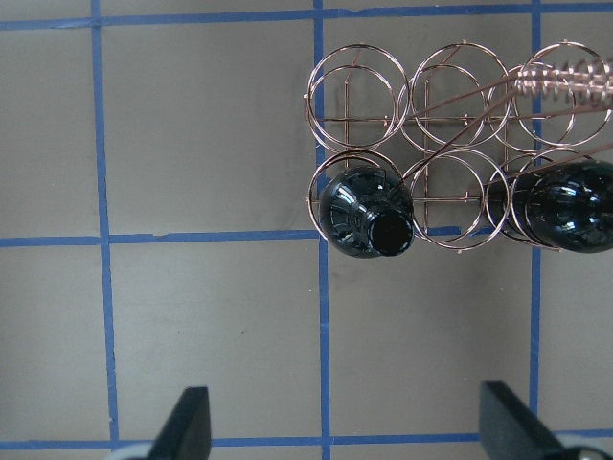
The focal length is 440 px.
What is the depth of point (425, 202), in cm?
48.7
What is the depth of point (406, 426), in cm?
50.6
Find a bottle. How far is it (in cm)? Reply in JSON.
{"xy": [377, 229], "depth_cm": 23.9}
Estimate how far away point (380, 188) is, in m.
0.319
